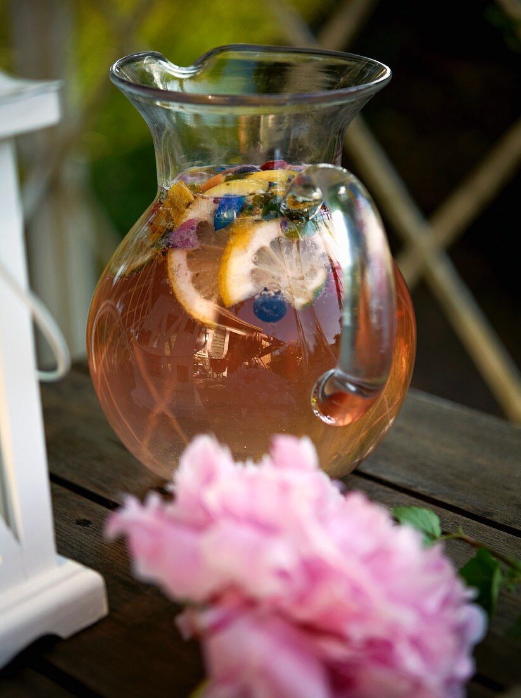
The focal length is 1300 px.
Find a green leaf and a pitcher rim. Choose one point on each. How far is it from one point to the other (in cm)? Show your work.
Green leaf: at (484, 579), depth ≈ 63.6 cm
Pitcher rim: at (250, 98), depth ≈ 62.8 cm
Offset across the image ≈ 26.0 cm
Depth offset = 63.6 - 62.8 = 0.8 cm
Distance = √(offset across the image² + depth offset²) = √(26.0² + 0.8²) = 26.0 cm
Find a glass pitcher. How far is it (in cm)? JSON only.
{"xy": [251, 265], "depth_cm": 67.0}
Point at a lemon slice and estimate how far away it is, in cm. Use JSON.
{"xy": [199, 265], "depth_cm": 67.6}
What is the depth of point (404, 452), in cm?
84.9
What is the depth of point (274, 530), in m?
0.526
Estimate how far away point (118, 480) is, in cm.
80.6
